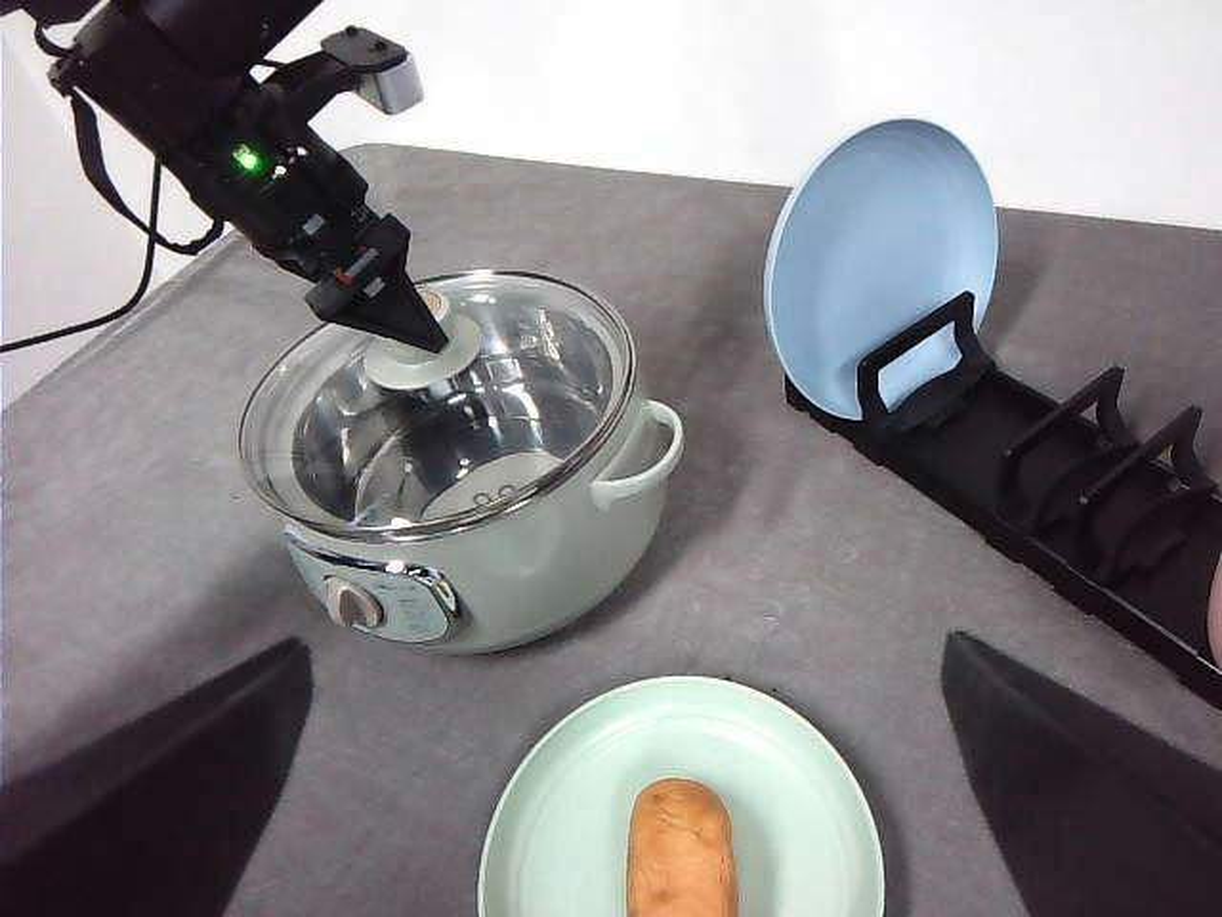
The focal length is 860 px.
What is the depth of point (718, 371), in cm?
70.7
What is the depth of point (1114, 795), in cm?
8.5
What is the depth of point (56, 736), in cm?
57.5
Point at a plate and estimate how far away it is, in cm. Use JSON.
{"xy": [556, 824], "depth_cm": 46.9}
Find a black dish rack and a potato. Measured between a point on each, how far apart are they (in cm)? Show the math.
Black dish rack: pixel (1041, 488), depth: about 54.8 cm
Potato: pixel (682, 845), depth: about 40.7 cm
Difference across the image: about 28.6 cm
Depth difference = 54.8 - 40.7 = 14.1 cm
Distance = sqrt(difference across the image^2 + depth difference^2) = sqrt(28.6^2 + 14.1^2) = 31.9 cm
